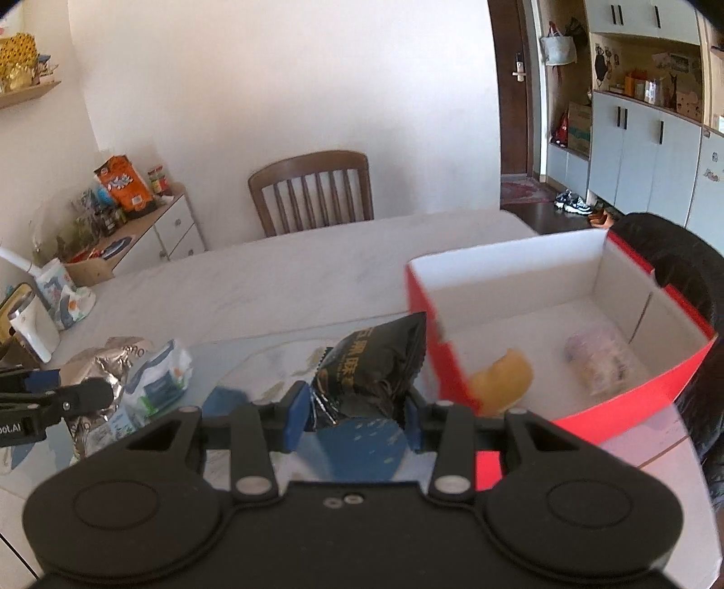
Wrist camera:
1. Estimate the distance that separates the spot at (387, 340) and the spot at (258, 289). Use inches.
18.0 inches
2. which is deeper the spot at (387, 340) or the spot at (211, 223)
The spot at (211, 223)
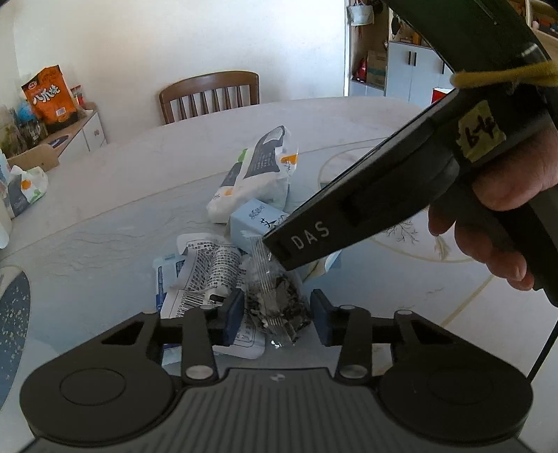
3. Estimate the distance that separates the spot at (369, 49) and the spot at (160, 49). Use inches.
102.2 inches
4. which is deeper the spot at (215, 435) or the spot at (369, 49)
The spot at (369, 49)
